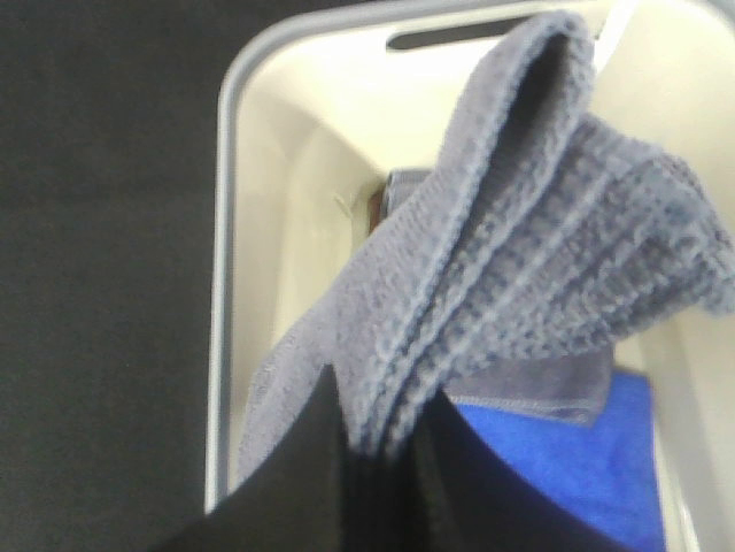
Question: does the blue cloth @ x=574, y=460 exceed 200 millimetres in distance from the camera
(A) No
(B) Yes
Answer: (B) Yes

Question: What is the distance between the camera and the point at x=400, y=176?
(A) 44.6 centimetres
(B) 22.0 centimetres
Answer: (A) 44.6 centimetres

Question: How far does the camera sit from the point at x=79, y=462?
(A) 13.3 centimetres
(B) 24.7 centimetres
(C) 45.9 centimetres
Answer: (C) 45.9 centimetres

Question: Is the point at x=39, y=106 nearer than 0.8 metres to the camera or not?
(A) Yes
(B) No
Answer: (A) Yes

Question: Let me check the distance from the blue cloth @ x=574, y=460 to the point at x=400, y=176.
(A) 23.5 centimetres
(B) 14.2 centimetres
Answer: (A) 23.5 centimetres

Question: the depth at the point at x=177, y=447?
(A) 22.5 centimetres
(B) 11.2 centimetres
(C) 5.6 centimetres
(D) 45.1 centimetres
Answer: (D) 45.1 centimetres

